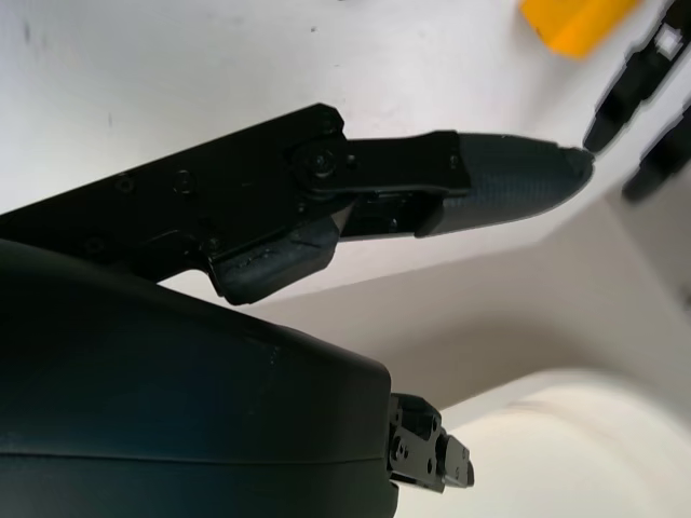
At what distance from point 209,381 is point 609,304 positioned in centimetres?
118.0

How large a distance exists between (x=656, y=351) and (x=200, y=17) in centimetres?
121.6

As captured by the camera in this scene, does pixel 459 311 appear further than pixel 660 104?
Yes

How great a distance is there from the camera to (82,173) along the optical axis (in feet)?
1.046

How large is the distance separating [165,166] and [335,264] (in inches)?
22.85

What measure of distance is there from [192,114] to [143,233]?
0.849 ft

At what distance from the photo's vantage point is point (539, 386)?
0.815 metres

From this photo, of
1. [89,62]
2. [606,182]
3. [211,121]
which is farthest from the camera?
[606,182]

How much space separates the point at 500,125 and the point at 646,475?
34.10 inches

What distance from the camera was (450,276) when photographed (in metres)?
0.908

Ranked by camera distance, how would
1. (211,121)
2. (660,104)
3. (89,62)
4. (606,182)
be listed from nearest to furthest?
(89,62)
(211,121)
(660,104)
(606,182)

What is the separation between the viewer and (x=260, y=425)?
0.067 metres

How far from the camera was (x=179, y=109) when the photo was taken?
0.293 metres

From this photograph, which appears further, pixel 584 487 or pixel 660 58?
pixel 584 487

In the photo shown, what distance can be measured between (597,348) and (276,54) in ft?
3.304

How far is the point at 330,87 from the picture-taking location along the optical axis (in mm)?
317

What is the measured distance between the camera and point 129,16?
0.735ft

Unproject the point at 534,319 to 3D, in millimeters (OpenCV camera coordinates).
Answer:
(411, 137, 964)

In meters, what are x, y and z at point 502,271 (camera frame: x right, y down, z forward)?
(0.338, 0.026, 0.968)

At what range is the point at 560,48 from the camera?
28.2 cm

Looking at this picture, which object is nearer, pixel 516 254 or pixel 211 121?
pixel 211 121

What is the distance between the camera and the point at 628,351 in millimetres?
1014

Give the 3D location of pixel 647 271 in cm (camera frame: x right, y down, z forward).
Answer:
(76.8, 3.0, 110.3)
